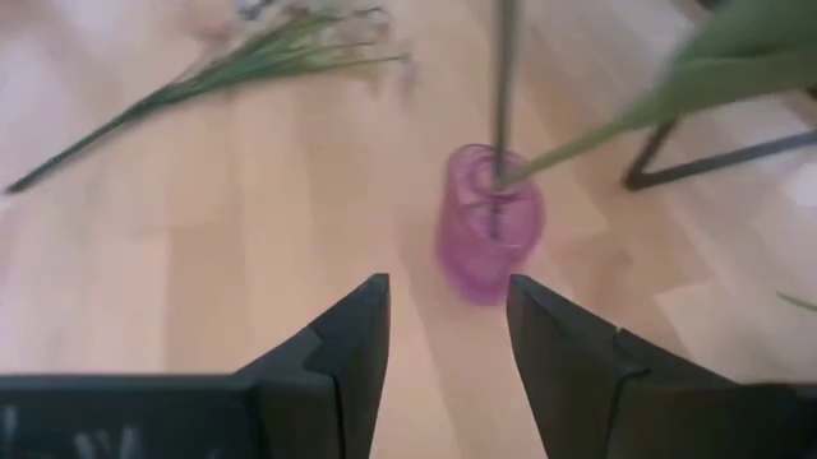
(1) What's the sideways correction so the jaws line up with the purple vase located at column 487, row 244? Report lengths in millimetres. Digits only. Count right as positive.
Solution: +27
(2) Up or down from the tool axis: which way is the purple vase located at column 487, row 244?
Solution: down
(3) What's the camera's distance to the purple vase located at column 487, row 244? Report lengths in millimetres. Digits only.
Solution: 200
